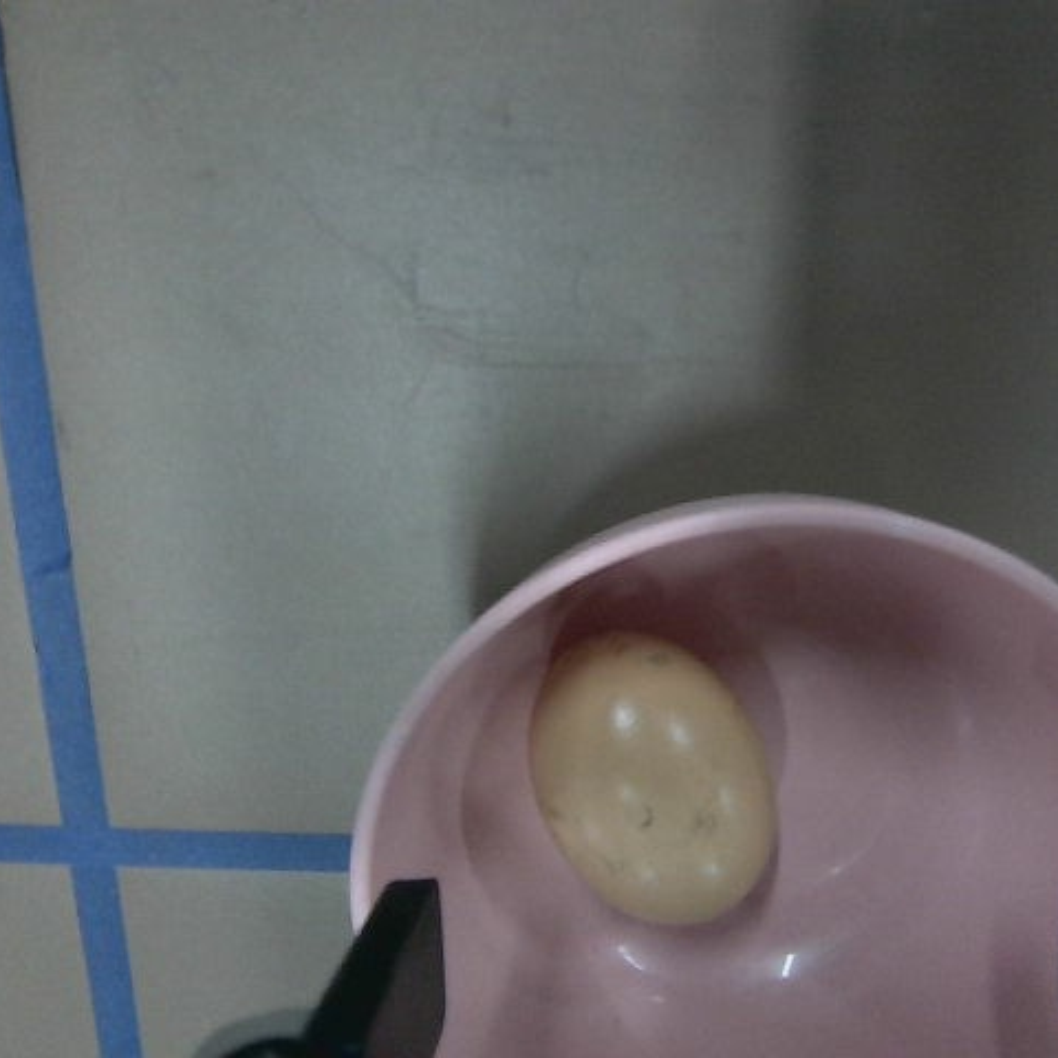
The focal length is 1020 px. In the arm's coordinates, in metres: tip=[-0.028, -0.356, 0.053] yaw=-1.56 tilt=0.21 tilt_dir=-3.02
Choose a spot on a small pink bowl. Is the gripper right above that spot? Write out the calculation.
Small pink bowl: pixel (970, 743)
Spot straight below the gripper: (732, 822)
Error right in the image ≈ 0.048 m
Error up in the image ≈ 0.003 m
Image right, in the arm's axes = (cos(yaw), sin(yaw)) = (cos(-1.56), sin(-1.56)) = (0.011, -1.000)
Image up, in the arm's axes = (-sin(yaw), cos(yaw)) = (1.000, 0.011)
Move = error right × image right + error up × image up = 0.048 × (0.011, -1.000) + 0.003 × (1.000, 0.011) = (0.004, -0.048) m
Goal = tip + move = (-0.028, -0.356) + (0.004, -0.048) = (-0.024, -0.404) m
Distance to move = √(0.004² + (-0.048)²) = 0.048 m
Lined up (within 0.02 m)? 0.048 ≥ 0.02, so no
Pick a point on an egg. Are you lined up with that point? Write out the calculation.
Egg: pixel (651, 781)
Spot straight below the gripper: (732, 822)
Error right in the image ≈ -0.014 m
Error up in the image ≈ 0.009 m
Image right, in the arm's axes = (cos(yaw), sin(yaw)) = (cos(-1.56), sin(-1.56)) = (0.011, -1.000)
Image up, in the arm's axes = (-sin(yaw), cos(yaw)) = (1.000, 0.011)
Move = error right × image right + error up × image up = -0.014 × (0.011, -1.000) + 0.009 × (1.000, 0.011) = (0.009, 0.014) m
Goal = tip + move = (-0.028, -0.356) + (0.009, 0.014) = (-0.019, -0.342) m
Distance to move = √(0.009² + 0.014²) = 0.017 m
Lined up (within 0.02 m)? 0.017 < 0.02, so yes
